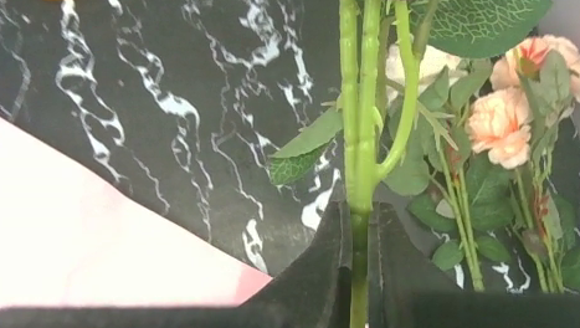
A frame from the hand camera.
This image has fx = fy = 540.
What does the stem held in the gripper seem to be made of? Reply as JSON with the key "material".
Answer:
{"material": "plastic"}
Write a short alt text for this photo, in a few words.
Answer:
Gripper holding a green artificial flower stem
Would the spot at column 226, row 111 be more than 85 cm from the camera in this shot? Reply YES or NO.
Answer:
NO
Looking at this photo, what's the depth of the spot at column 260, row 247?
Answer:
40.7 cm
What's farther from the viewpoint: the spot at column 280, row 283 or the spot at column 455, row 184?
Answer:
the spot at column 455, row 184
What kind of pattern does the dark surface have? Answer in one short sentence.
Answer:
It has a marble-like pattern of jagged white veins.
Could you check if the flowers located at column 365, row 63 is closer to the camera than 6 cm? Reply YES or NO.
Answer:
NO
